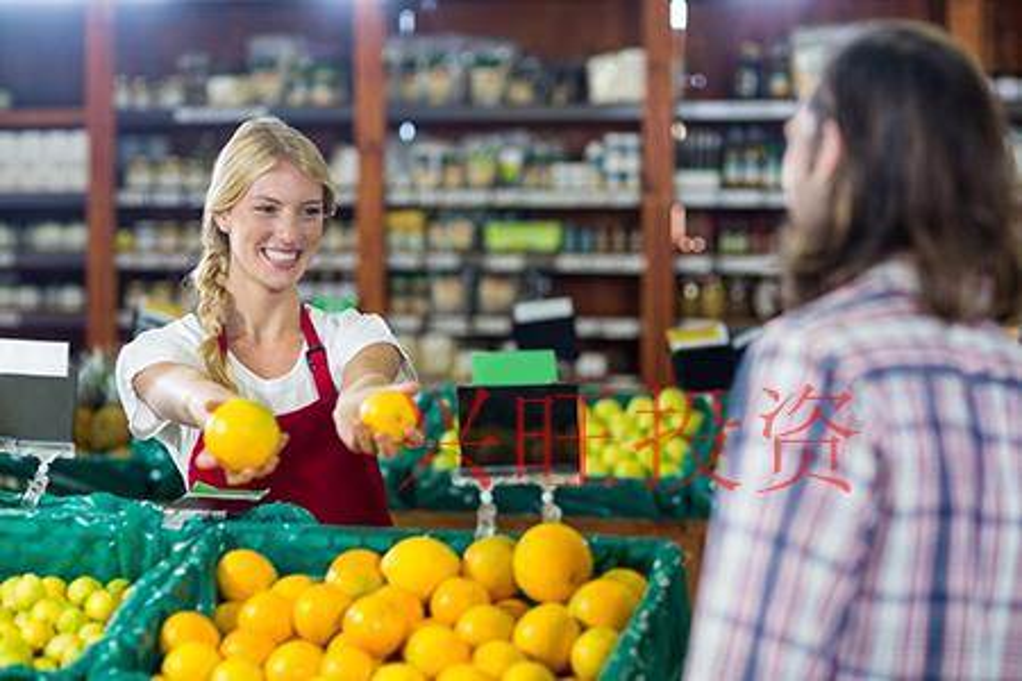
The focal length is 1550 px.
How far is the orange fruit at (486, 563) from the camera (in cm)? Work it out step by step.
Opposite edges: (492, 535), (492, 599)
Real span ≈ 8.8 cm
Span in pixels = 599 - 535 = 64 px
Distance = focal length × real span / span in pixels = 1550 × 8.8 / 64 = 213.1 cm
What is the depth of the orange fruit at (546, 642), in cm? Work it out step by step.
Opposite edges: (515, 625), (570, 654)
Real span ≈ 8.0 cm
Span in pixels = √((570 - 515)² + (654 - 625)²) = 62 px
Distance = focal length × real span / span in pixels = 1550 × 8.0 / 62 = 200.0 cm
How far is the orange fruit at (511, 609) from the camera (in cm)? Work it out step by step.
Opposite edges: (499, 600), (521, 616)
Real span ≈ 3.8 cm
Span in pixels = √((521 - 499)² + (616 - 600)²) = 27 px
Distance = focal length × real span / span in pixels = 1550 × 3.8 / 27 = 218.1 cm
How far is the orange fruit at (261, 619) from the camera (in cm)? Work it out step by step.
Opposite edges: (237, 616), (292, 616)
Real span ≈ 7.4 cm
Span in pixels = 292 - 237 = 55 px
Distance = focal length × real span / span in pixels = 1550 × 7.4 / 55 = 208.5 cm
